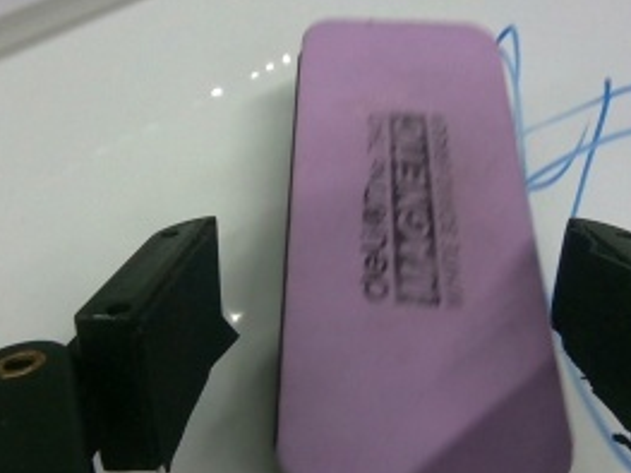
depth to the point at (368, 310): 102 millimeters
closer one (the point at (166, 106), the point at (495, 414)): The point at (495, 414)
larger camera distance the point at (65, 330) or the point at (416, 1): The point at (416, 1)
camera-nearest of the point at (140, 358) and the point at (125, 22): The point at (140, 358)
distance between the point at (65, 330) and the point at (368, 310): 74 millimeters
real distance the point at (140, 358) to the point at (166, 106): 108 millimeters
